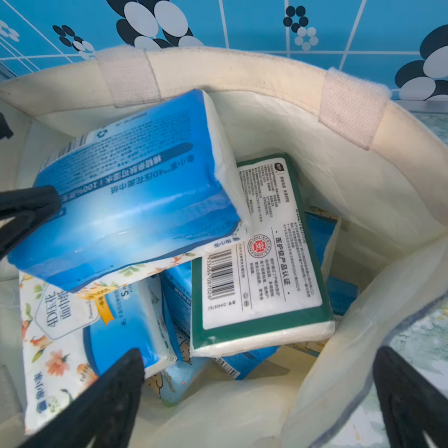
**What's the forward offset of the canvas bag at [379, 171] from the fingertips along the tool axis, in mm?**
~84 millimeters.

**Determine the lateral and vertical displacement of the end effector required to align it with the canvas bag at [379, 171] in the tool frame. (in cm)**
7.4 centimeters right and 4.4 centimeters up.

